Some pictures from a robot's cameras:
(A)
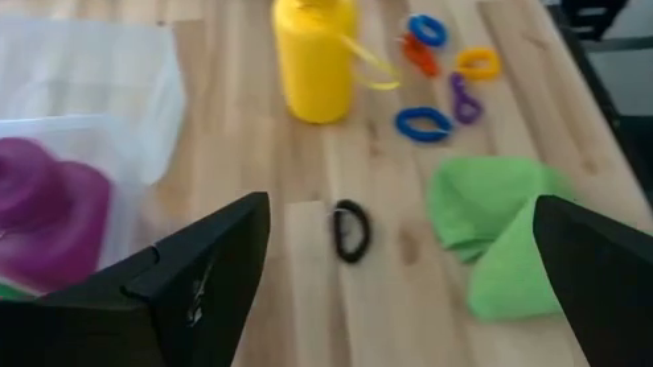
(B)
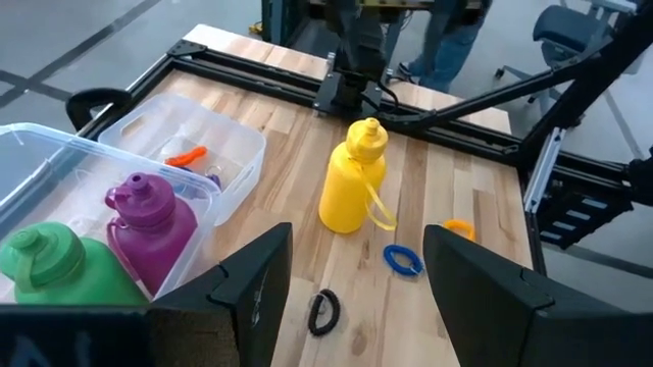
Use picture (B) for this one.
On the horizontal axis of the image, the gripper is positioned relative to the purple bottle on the right.
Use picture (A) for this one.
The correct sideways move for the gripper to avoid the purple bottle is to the right.
